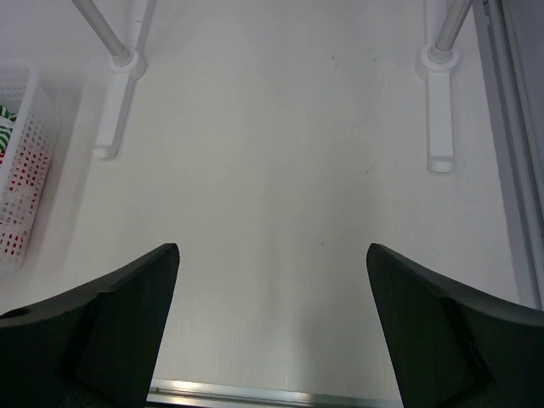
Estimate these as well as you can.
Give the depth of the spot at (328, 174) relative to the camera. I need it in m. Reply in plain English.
The camera sees the spot at (328, 174) at a depth of 0.486 m.
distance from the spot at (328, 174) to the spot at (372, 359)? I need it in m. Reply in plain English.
The real-world distance between the spot at (328, 174) and the spot at (372, 359) is approximately 0.251 m.
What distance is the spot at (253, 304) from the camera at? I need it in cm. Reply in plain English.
The spot at (253, 304) is at a depth of 44.5 cm.
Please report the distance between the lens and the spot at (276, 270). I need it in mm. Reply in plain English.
In camera coordinates, the spot at (276, 270) has a depth of 454 mm.
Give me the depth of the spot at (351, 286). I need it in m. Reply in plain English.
Along the camera's viewing axis, the spot at (351, 286) is 0.437 m out.
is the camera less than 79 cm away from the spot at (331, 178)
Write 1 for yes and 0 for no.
1
